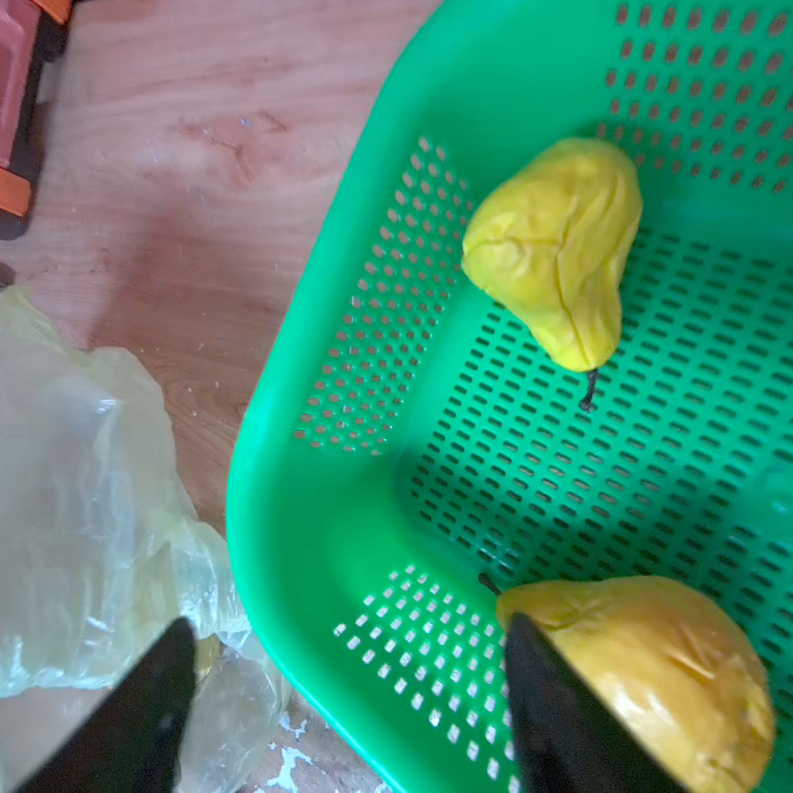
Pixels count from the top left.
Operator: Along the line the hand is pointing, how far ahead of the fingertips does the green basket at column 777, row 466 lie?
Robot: 8.8 cm from the fingertips.
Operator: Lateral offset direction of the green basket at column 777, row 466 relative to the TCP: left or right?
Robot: Right, that's it.
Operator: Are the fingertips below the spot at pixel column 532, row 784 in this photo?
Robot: No.
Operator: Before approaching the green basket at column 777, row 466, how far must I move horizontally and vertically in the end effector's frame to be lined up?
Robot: Move 17.3 cm right and 2.1 cm down.
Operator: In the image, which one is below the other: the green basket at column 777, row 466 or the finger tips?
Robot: The finger tips appear below the green basket at column 777, row 466 in the image.
